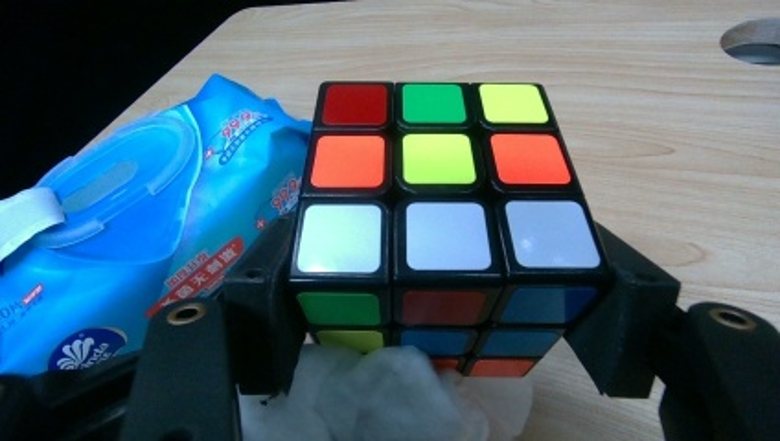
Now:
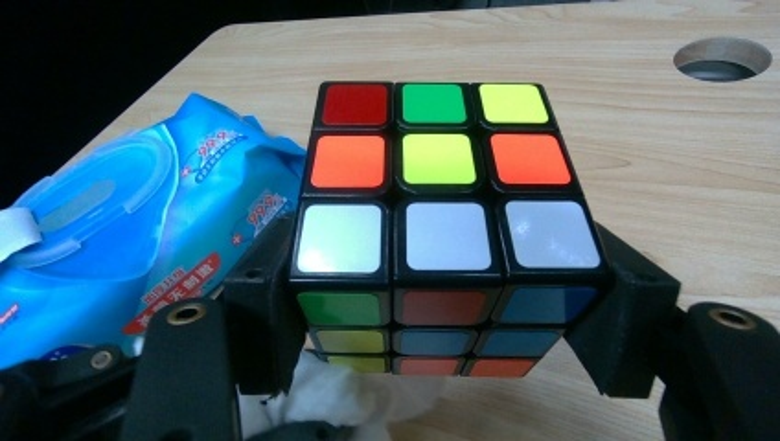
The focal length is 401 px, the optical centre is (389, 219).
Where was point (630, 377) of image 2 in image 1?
on the gripper
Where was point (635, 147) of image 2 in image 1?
[679, 134]
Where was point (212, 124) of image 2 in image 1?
[236, 105]
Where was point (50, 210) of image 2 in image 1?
[73, 190]
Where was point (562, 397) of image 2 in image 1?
hidden
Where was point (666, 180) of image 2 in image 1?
[714, 169]
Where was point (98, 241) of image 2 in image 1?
[121, 223]
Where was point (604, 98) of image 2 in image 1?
[644, 82]
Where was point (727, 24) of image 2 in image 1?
out of view
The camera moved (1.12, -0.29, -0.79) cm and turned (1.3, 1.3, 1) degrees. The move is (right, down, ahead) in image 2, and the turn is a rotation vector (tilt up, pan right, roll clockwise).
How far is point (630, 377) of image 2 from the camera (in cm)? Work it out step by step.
In image 1: it moves with the camera, so can't triangulate
Depth ~ 7.3 cm
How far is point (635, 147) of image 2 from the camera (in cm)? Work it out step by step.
In image 1: (679, 134)
Lens distortion: small
Corrected for the turn = (679, 134) rotated by (-1.3, -1.3, -1) degrees = (663, 140)
Disparity in x = 663 - 635 = 28 px
Pixels from centre = 663 - 389 = 274 px
Depth = (focal length * move right - pixels from centre * move ahead) / disparity = (401 * 1.12 - 274 * (-0.79)) / 28 = (449.12 - (-216.46)) / 28 = 665.58 / 28 = 23.8 cm
